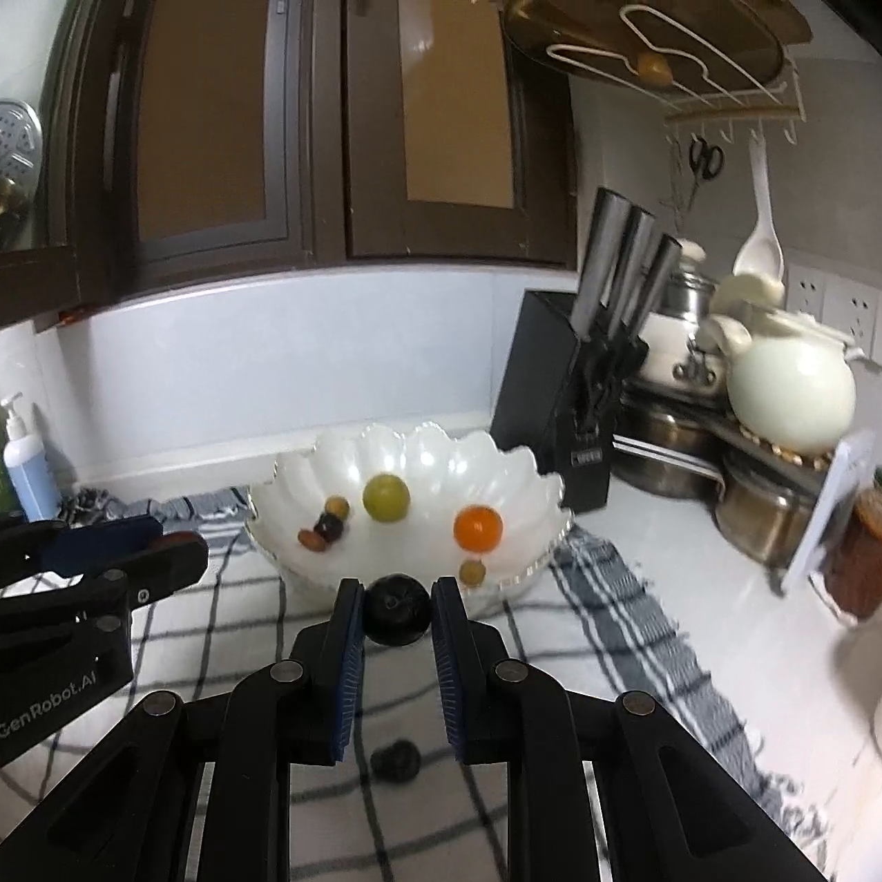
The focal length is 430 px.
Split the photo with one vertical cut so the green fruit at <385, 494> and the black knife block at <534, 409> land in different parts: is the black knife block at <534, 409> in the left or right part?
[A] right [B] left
[A]
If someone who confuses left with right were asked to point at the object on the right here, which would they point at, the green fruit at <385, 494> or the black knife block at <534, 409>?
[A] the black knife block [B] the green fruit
[B]
